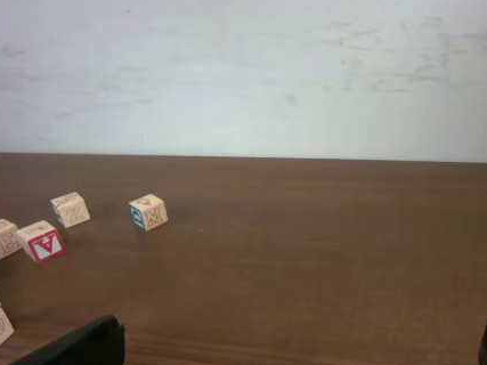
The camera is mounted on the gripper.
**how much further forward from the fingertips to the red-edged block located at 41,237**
roughly 10.5 in

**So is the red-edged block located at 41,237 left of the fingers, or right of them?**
left

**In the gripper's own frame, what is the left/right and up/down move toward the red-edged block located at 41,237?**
11.0 in to the left, 5.0 in down

